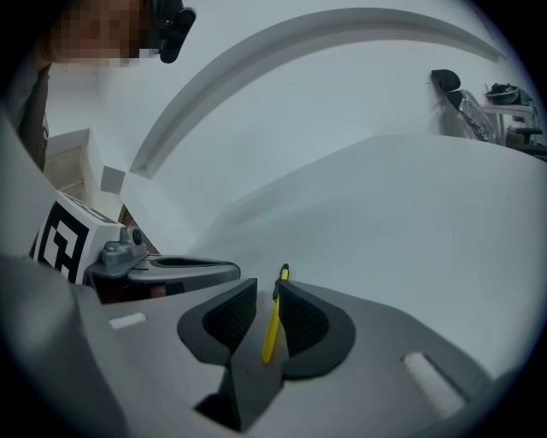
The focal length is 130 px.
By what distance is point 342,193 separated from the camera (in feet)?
0.77

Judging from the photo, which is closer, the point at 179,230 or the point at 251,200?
the point at 251,200

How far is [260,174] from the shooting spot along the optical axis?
772 millimetres

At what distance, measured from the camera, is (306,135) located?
0.64 meters

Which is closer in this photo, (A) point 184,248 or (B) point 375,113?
(B) point 375,113

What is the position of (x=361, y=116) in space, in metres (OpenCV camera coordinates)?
(0.496, -0.555, 0.533)

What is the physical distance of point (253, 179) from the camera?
79.2 centimetres

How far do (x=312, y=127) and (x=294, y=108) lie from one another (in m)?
0.15

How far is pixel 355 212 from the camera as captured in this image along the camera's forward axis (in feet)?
0.56

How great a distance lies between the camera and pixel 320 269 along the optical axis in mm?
125

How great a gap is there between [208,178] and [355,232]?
3.020 ft

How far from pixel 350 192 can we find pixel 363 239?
12.9 centimetres

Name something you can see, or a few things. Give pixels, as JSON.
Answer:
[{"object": "knife", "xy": [272, 330]}]

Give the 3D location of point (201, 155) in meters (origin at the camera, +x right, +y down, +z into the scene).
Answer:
(-0.478, -0.401, 0.750)

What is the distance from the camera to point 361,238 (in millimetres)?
128

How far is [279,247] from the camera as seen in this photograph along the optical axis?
20.0 cm

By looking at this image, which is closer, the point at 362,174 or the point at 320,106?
the point at 362,174

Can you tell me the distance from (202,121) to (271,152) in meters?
0.49
